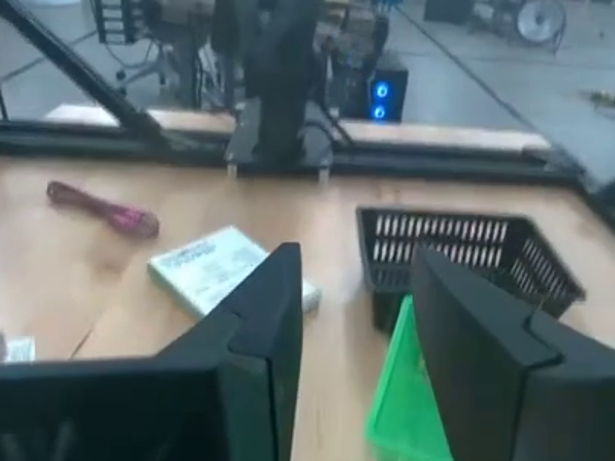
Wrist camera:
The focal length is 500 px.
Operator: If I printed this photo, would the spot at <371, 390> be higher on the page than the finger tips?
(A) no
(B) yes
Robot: (A) no
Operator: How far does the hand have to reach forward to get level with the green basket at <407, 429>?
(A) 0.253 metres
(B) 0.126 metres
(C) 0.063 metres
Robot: (B) 0.126 metres
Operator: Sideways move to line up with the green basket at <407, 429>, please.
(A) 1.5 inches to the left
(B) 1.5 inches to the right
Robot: (B) 1.5 inches to the right
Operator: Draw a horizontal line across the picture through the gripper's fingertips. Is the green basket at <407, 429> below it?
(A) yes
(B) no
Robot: (A) yes
